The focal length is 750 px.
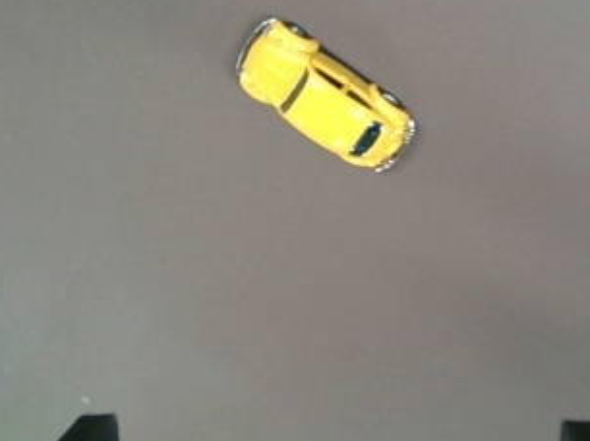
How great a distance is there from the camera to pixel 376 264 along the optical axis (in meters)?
0.494

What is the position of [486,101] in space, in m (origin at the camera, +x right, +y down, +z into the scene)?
(0.114, -0.071, 0.434)

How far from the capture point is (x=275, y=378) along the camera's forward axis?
0.548 meters

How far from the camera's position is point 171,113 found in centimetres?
48.5

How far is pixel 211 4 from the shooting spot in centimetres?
45.0

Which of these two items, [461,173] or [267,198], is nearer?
[461,173]

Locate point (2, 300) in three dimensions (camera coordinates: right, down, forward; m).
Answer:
(-0.207, 0.056, 0.575)

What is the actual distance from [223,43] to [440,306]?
0.219 metres

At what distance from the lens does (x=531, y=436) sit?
0.519 m

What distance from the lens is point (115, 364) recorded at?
57.5 cm

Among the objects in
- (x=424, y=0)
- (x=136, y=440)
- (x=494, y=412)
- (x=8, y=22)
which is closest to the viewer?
(x=424, y=0)

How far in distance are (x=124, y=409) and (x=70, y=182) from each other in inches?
7.10

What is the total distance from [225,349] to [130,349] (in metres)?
0.071

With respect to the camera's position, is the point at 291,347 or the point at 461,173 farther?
the point at 291,347

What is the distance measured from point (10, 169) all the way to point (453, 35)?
1.012 feet

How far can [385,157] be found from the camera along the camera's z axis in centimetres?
44.7

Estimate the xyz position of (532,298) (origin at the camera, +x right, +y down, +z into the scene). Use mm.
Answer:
(155, 51, 478)

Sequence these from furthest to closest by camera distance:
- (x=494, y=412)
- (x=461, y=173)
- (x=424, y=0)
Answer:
(x=494, y=412) → (x=461, y=173) → (x=424, y=0)

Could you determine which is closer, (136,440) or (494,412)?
(494,412)

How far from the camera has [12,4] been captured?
0.480 metres

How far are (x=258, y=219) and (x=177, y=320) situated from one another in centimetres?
10.2

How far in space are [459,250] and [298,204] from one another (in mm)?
108

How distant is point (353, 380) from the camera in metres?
0.534
